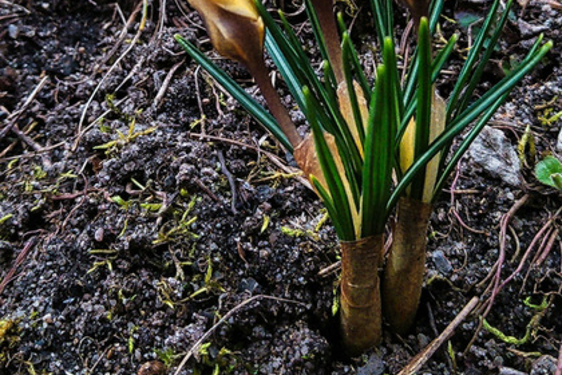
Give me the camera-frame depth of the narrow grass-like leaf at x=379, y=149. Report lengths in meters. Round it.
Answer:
0.18
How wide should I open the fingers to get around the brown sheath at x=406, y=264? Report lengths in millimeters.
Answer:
7
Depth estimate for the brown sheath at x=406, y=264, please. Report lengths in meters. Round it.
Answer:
0.21
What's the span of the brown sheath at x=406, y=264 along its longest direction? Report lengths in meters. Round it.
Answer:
0.02
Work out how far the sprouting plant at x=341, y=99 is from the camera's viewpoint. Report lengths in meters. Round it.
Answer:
0.20
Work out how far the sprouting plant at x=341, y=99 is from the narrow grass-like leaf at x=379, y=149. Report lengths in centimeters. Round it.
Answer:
2
